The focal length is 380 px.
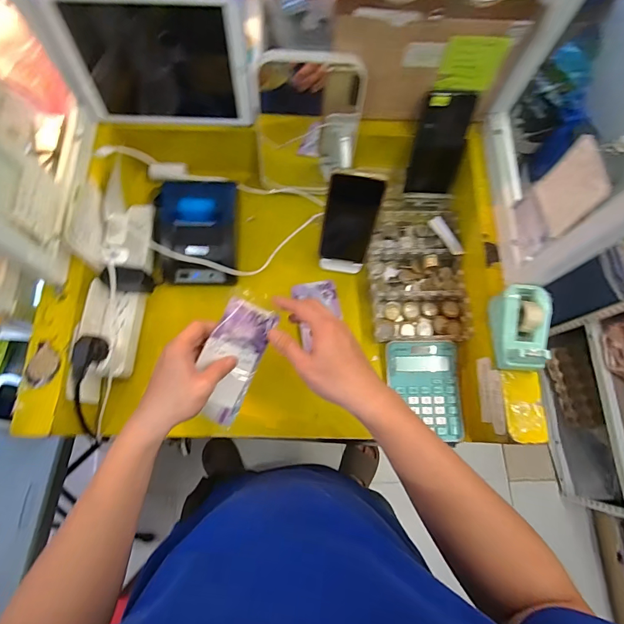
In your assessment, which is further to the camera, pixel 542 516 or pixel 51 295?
pixel 542 516

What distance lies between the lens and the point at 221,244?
57.9cm

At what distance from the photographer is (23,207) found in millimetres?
440

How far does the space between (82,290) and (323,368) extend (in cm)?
34.4

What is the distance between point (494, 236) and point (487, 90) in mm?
205

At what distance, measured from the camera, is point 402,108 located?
56.5cm

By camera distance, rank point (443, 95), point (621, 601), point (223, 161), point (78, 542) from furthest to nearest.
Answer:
point (621, 601) > point (223, 161) > point (443, 95) > point (78, 542)

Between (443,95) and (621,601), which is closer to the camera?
(443,95)

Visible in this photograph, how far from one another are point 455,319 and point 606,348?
91.4cm

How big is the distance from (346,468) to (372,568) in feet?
3.702

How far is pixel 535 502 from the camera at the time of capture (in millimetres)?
1365

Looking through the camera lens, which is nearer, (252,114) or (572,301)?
(252,114)

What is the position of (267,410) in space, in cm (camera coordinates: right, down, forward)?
(-6.6, 14.7, 56.4)

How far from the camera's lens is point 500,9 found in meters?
0.459

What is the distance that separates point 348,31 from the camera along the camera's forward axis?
471 mm

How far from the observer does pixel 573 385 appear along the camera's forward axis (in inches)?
57.04

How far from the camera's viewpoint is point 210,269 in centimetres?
58.7

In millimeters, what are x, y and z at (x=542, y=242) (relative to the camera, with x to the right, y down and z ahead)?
(276, -84, 469)

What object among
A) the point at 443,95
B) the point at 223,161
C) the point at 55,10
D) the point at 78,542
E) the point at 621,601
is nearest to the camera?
the point at 78,542

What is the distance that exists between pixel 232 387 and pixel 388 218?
377 millimetres

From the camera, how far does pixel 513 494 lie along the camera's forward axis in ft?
4.507

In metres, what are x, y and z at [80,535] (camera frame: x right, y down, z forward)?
(-0.210, 0.203, 0.336)

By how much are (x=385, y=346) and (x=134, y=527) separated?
0.389m
